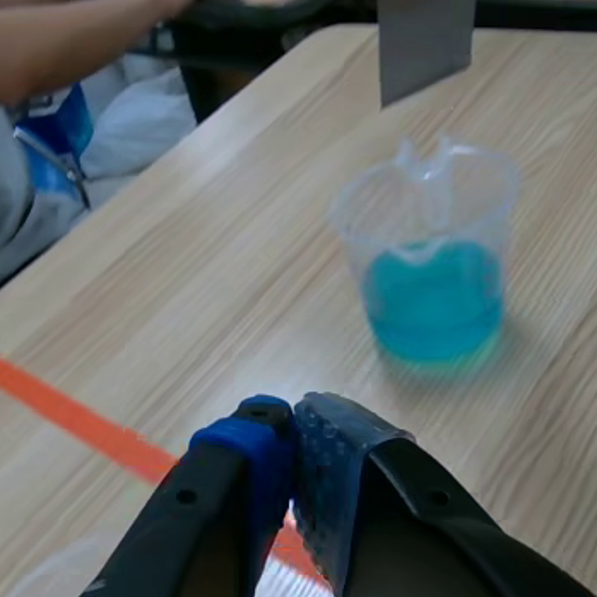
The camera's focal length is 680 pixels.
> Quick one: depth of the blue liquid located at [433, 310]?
Along the camera's viewing axis, the blue liquid located at [433, 310] is 340 mm out.
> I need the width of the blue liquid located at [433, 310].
A gripper closing on the blue liquid located at [433, 310] needs an opening of about 69 mm.
